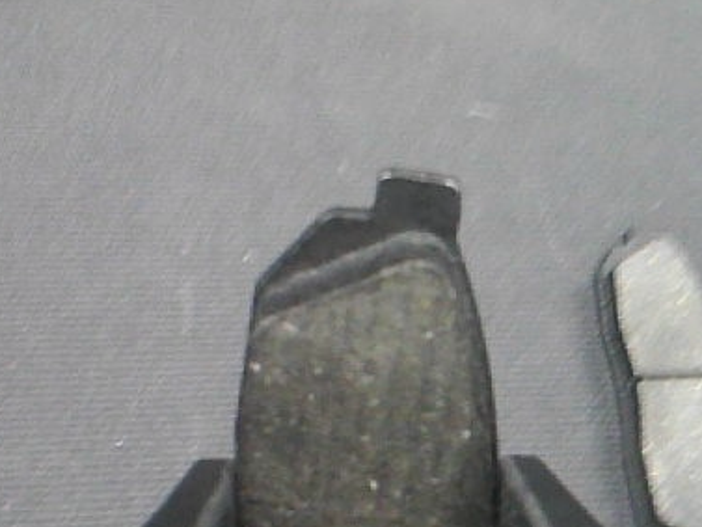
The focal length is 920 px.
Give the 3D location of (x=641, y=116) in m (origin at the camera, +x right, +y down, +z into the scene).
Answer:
(0.109, -0.055, 0.347)

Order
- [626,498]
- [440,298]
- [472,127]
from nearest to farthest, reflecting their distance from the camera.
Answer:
[440,298] → [626,498] → [472,127]

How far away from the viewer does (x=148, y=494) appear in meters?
0.270

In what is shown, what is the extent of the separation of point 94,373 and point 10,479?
0.038 meters

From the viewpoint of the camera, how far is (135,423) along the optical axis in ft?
0.913

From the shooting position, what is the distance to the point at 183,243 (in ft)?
0.997

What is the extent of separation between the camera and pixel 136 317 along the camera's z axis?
29.2cm

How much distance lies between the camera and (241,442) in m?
0.112

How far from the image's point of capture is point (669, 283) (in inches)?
11.95

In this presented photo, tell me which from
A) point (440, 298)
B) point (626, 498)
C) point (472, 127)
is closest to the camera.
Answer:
point (440, 298)

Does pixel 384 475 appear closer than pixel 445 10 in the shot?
Yes

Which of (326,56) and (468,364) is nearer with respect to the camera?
(468,364)

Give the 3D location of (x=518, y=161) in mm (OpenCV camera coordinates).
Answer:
(61, -37, 332)

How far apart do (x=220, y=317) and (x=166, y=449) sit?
0.148 ft

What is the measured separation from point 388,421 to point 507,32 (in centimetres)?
27.5

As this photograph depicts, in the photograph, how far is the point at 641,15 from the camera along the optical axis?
367 mm

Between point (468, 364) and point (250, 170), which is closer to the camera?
point (468, 364)

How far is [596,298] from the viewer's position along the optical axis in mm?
312

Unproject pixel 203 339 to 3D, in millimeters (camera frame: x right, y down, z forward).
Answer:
(-46, 24, 291)

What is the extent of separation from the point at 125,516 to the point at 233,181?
0.377 ft

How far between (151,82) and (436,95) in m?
0.102

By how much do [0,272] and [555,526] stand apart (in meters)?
0.238

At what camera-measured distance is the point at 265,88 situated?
1.090ft
